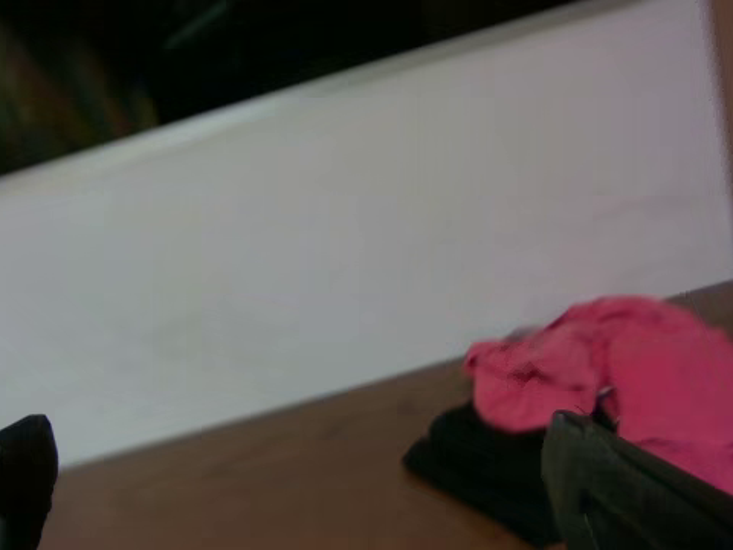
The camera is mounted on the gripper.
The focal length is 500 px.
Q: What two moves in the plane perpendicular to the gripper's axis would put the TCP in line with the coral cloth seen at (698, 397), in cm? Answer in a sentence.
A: To center the coral cloth seen at (698, 397) on the tool axis, the gripper moves 30.5 cm right and 17.0 cm down.
